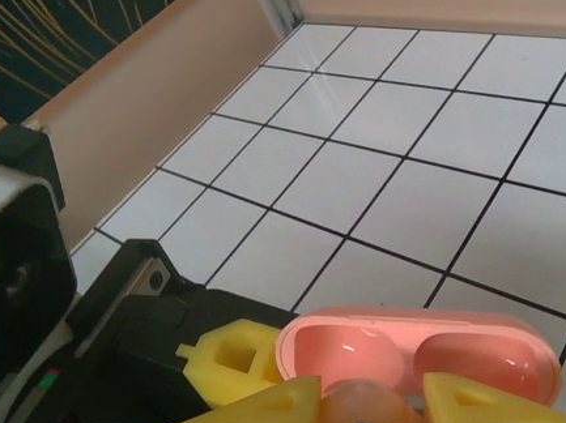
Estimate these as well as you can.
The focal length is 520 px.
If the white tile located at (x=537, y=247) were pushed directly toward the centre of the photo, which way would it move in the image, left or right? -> left
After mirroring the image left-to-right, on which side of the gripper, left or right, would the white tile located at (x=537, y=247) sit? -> left
